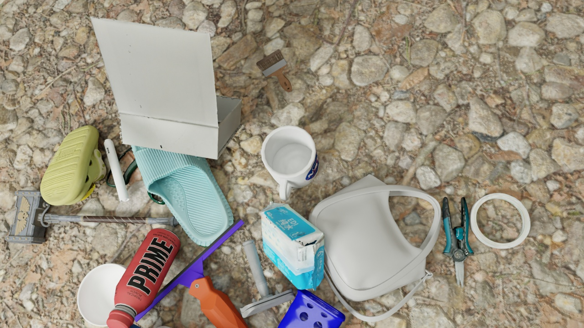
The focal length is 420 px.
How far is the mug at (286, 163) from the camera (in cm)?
73.2
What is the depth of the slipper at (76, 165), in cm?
79.5
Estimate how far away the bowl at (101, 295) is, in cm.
73.4
